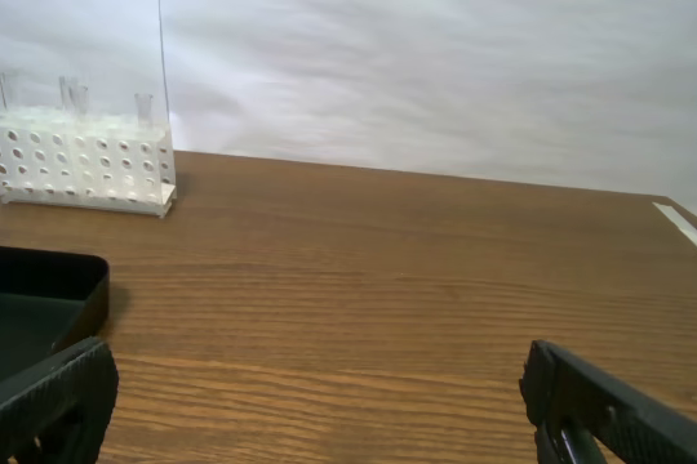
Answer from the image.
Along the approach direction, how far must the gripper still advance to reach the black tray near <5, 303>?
0.190 m

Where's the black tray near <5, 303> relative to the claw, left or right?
left

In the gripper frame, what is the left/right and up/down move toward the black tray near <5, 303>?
left by 0.252 m; down by 0.132 m

